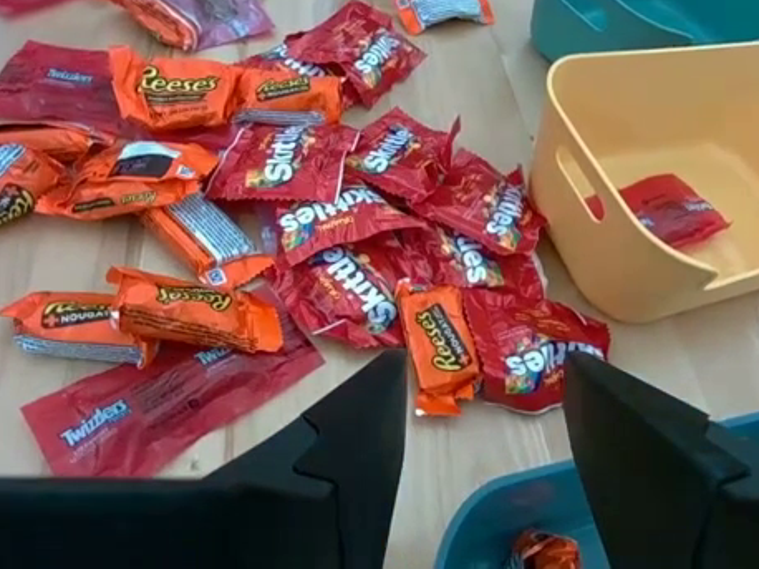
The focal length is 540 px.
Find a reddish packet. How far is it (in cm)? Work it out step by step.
Location: (126, 418)
Edge pixels: (159, 355), (196, 440)
Span in pixels = sqrt((196 - 159)^2 + (440 - 355)^2) = 93 px
Physical span: about 4.1 cm
Distance = focal length * physical span / span in pixels = 540 * 4.1 / 93 = 23.8 cm
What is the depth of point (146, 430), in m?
0.218
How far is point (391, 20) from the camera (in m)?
0.420
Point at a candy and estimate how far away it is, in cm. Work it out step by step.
Location: (63, 329)
Edge pixels: (75, 357), (81, 293)
Span in pixels = sqrt((81 - 75)^2 + (357 - 293)^2) = 64 px
Physical span: about 2.8 cm
Distance = focal length * physical span / span in pixels = 540 * 2.8 / 64 = 23.6 cm
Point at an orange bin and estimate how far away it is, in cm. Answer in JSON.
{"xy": [729, 115], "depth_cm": 37.4}
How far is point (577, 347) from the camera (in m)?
0.263
